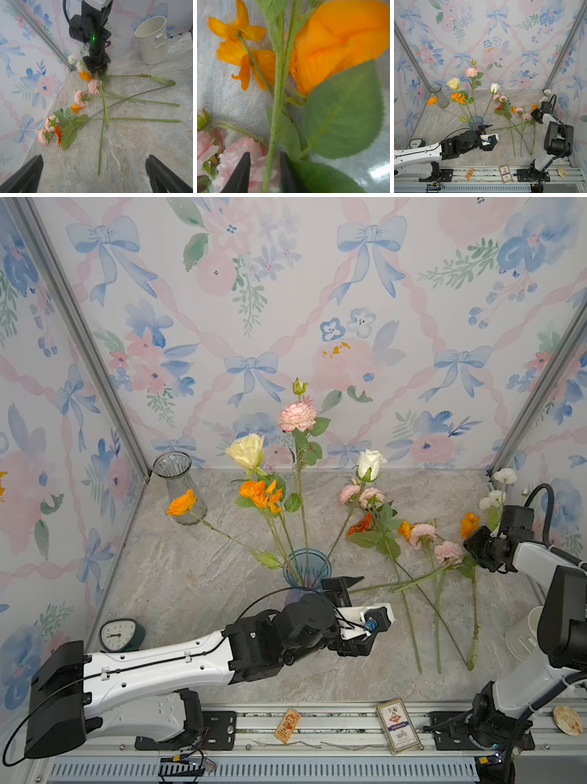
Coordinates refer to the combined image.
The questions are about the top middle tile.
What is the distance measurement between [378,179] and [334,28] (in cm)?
11.7

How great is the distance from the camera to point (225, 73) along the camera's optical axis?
0.460 feet

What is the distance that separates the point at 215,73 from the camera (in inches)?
5.69

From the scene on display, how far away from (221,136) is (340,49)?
17.5 centimetres

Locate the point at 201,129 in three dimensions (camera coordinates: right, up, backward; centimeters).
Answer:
(-12.9, -4.5, -12.5)

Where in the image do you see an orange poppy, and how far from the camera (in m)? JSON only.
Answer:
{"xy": [341, 42], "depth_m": 0.071}

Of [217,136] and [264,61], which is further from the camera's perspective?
[217,136]

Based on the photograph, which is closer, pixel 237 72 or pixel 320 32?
pixel 320 32

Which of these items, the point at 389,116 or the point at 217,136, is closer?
the point at 389,116

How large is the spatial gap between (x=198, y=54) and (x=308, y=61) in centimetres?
19.2

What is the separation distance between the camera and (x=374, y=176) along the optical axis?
11.1 centimetres

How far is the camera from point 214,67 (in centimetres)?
14.4

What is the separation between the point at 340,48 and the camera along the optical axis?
0.231 ft

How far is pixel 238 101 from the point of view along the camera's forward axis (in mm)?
138

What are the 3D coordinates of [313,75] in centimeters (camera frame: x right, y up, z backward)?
(1.2, 1.3, -7.7)

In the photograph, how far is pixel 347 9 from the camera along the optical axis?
7.0cm

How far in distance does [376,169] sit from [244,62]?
0.148 metres

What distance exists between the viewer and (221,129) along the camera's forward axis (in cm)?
14.6
